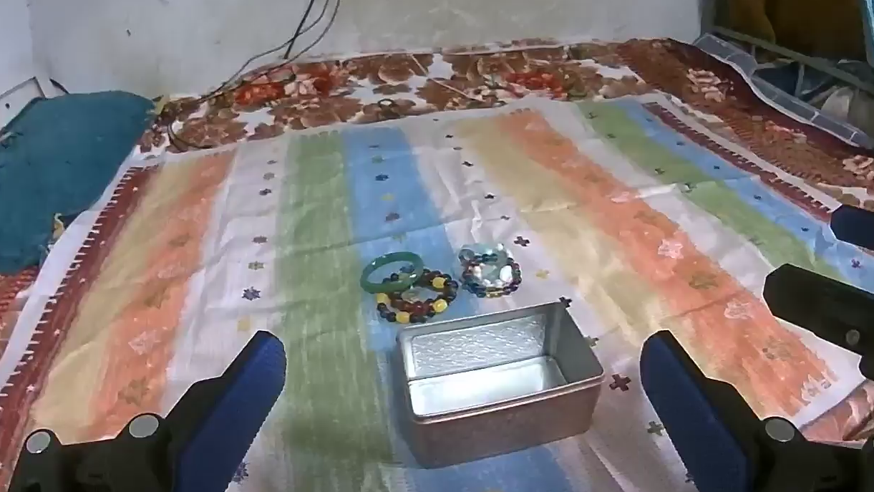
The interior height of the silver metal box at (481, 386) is 6.3 centimeters.
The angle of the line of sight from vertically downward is 54°.
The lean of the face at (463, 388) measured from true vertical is 89°.
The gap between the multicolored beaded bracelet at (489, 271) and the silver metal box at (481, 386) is 9.3 centimeters.
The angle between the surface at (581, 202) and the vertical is 90°.
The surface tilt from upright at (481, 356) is 6°.
